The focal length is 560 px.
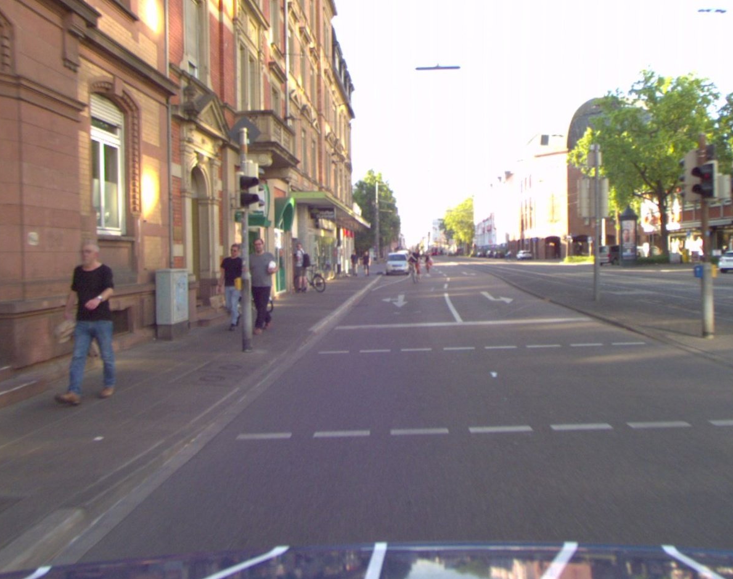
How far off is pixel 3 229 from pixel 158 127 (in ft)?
15.9

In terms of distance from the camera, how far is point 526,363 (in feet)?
28.2

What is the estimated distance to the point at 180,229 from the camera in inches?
453

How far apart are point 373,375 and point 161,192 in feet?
18.4

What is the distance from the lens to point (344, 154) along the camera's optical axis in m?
39.2

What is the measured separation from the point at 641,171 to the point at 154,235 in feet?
162

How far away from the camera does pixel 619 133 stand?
5062 centimetres

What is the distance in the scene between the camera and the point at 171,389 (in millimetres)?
7334

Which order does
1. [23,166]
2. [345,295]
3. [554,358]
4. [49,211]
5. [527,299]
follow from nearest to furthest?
[23,166] < [49,211] < [554,358] < [527,299] < [345,295]

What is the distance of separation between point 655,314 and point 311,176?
1716 cm

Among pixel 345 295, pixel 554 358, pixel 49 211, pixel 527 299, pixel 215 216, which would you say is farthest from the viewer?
pixel 345 295

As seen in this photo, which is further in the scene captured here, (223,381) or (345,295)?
(345,295)

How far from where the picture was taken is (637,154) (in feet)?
154

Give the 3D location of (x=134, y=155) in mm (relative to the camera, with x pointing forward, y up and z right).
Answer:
(9648, 2319, -3983)

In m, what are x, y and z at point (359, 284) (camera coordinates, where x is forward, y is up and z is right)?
(29.03, 0.28, -0.39)

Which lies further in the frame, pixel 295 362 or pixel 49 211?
pixel 295 362

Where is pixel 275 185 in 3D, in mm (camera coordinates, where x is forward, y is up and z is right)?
(19233, 3566, -3134)

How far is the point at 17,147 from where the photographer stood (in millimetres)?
6377

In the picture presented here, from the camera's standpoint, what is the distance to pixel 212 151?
13088mm

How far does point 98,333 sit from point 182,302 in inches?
181

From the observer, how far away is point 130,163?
9.60 meters

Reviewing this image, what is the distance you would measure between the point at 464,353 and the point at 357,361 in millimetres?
1935

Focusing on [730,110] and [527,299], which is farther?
[730,110]
